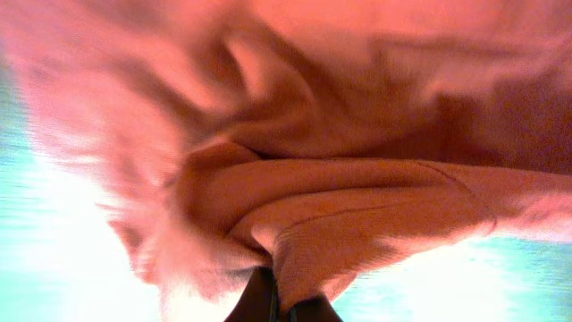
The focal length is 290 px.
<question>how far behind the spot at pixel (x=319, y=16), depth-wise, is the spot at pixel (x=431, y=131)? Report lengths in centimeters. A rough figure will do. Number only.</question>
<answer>2</answer>
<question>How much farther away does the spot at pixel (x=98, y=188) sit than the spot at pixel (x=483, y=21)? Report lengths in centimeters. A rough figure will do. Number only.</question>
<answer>4</answer>
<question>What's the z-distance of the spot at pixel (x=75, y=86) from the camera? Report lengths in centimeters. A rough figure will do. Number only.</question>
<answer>14</answer>
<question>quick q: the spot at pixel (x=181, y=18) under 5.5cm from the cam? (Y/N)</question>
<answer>N</answer>
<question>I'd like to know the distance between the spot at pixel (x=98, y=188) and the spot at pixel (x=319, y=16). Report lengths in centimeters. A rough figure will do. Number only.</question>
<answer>15</answer>
